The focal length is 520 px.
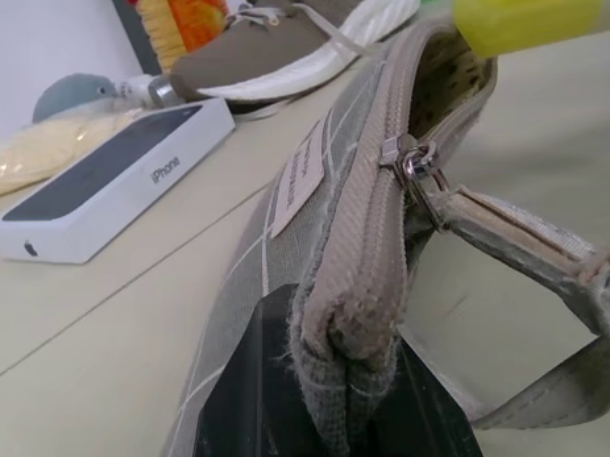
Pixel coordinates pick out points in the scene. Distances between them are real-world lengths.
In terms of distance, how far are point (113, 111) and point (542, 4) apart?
43.0 cm

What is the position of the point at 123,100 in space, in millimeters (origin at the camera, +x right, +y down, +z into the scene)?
(-182, -128, 516)

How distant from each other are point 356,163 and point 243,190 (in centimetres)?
23.3

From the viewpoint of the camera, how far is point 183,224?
0.963 feet

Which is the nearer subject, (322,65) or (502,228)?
(502,228)

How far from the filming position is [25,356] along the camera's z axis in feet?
0.74

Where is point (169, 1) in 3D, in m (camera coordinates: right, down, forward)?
(-0.142, -0.237, 0.544)

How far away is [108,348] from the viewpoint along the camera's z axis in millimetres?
211

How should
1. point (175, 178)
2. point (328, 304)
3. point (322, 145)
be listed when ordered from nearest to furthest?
1. point (328, 304)
2. point (322, 145)
3. point (175, 178)

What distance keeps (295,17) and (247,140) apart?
11.8cm

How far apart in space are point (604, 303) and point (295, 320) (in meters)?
0.04

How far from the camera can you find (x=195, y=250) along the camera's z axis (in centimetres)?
26.2

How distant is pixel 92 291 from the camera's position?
258 mm

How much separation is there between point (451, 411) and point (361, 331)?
0.02m

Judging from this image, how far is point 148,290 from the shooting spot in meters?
0.24

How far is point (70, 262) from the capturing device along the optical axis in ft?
0.97

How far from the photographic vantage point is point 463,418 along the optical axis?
0.06 meters

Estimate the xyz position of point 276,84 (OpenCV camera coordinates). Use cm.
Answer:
(-2.3, -11.1, 40.8)

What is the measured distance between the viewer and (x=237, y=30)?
1.424 ft

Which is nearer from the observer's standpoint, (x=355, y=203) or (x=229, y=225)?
(x=355, y=203)

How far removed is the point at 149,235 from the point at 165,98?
231 millimetres

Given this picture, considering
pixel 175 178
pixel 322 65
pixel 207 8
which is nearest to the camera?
pixel 175 178

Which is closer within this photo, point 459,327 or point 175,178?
point 459,327
